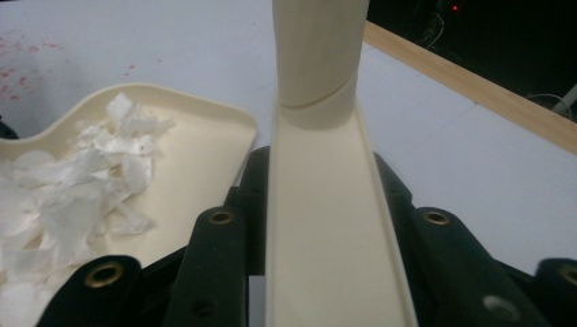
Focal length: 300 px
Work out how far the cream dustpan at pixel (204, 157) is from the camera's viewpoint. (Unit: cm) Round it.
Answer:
The depth is 19cm.
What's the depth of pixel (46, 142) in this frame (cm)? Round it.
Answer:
Maybe 17cm.
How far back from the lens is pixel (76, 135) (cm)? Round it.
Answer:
Estimated at 18cm.
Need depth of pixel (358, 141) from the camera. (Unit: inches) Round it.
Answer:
That's 4in.
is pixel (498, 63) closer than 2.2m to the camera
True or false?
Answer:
True.
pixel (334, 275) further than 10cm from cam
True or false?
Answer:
False.
